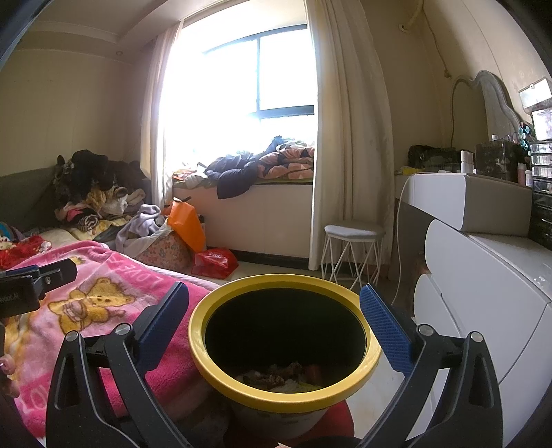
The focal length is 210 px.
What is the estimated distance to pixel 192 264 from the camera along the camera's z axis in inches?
65.88

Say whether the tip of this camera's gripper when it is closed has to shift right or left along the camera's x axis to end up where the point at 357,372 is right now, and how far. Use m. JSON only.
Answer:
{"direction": "right", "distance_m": 0.090}

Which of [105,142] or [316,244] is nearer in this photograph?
[316,244]

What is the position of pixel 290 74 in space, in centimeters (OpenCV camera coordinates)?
(18.1, -171.7, 194.1)

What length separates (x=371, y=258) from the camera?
1.11 metres

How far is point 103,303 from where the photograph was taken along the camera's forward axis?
1.028 feet

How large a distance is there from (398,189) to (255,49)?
94.01 inches

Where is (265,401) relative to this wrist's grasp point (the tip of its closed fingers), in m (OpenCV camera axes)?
(-0.010, 0.127, 0.018)

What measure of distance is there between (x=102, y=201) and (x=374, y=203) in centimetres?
210.2

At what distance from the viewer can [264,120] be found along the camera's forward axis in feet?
7.15

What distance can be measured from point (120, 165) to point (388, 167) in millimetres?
2274

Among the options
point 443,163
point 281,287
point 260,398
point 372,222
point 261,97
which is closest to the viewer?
point 260,398

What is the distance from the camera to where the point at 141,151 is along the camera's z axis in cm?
172.4

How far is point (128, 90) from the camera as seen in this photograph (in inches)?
79.61

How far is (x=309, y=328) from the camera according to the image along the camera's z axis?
0.38 m

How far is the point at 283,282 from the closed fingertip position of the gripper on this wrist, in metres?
0.27

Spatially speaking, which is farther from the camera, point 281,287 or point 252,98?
point 252,98

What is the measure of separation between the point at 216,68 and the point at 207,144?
111.6 centimetres

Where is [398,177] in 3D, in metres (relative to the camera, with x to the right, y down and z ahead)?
(0.739, -0.291, 1.084)

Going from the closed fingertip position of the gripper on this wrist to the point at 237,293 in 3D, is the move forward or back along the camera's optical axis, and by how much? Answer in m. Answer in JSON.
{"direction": "forward", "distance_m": 0.229}

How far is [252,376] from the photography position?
0.35 m

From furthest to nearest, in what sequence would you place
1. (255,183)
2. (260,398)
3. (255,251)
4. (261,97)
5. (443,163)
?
(261,97) → (255,251) → (255,183) → (443,163) → (260,398)

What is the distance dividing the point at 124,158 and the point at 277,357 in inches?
113.93

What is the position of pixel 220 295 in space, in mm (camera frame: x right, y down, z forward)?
(-91, 115, 335)

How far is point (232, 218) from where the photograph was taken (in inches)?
68.68

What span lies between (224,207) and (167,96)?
132.8 cm

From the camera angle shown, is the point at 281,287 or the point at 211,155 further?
the point at 211,155
